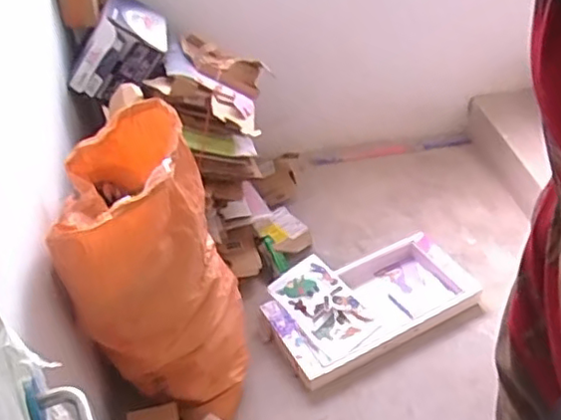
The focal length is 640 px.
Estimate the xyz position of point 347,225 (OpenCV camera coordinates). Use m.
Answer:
(0.260, 0.060, 2.489)

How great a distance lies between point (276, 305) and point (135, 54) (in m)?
0.91

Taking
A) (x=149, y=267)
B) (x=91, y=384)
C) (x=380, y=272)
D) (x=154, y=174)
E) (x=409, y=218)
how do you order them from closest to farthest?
(x=154, y=174), (x=149, y=267), (x=91, y=384), (x=380, y=272), (x=409, y=218)

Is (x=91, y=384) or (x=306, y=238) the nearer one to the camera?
(x=91, y=384)

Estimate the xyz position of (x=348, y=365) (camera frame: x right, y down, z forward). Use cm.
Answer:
(20.9, 48.2, 196.4)

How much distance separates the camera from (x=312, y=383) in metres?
1.94

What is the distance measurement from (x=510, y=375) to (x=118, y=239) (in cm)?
95.9

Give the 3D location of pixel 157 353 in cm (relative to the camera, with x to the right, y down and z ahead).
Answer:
(-30.3, 35.6, 156.8)

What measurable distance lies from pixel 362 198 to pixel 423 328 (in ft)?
2.36

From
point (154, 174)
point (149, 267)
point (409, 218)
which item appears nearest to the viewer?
point (154, 174)

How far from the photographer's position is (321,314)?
209.0 cm

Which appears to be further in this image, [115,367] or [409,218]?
[409,218]

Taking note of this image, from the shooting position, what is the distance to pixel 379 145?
291.4 centimetres

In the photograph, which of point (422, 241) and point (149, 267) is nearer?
point (149, 267)

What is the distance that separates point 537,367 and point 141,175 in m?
1.26

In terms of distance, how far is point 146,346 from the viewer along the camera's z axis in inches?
61.01

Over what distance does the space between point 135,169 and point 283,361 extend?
82.2 cm

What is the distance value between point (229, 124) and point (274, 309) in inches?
23.97

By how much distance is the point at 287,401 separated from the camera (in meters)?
1.89

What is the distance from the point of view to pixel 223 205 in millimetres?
2106

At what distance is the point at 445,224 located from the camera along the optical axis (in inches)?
98.63

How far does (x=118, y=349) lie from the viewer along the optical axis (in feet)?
5.19

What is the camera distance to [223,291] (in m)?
1.72
